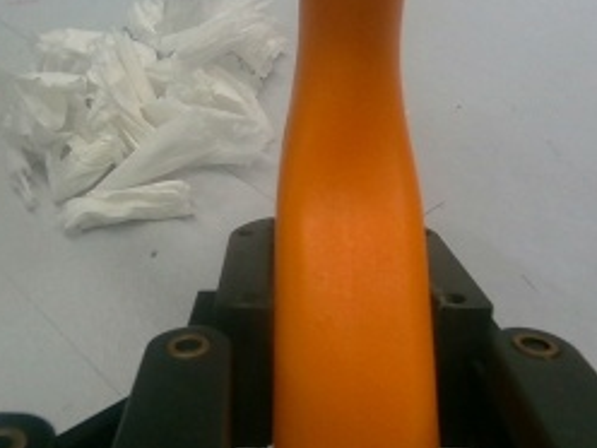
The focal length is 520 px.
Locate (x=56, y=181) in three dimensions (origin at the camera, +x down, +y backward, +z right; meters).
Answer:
(-0.018, -0.218, -0.103)

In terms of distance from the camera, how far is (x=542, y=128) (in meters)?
0.217

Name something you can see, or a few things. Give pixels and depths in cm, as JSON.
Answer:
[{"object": "scraps", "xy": [136, 126], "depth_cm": 21.5}]

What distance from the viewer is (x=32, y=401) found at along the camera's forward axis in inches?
6.96

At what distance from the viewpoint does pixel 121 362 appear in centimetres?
18.1

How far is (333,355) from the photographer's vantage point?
0.072 m

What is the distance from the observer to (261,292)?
0.082 m

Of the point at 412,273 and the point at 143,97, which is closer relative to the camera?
the point at 412,273

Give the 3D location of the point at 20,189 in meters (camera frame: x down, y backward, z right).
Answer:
(-0.015, -0.227, -0.123)

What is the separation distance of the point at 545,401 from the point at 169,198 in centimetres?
17.1

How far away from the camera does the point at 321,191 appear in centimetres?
8.5

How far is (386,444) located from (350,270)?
24 millimetres

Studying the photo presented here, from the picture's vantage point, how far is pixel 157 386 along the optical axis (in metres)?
0.064

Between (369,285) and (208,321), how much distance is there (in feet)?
0.088

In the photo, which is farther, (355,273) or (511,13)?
(511,13)

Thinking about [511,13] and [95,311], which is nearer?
[95,311]

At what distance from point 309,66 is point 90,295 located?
0.142 meters

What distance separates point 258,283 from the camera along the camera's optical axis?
0.278 ft
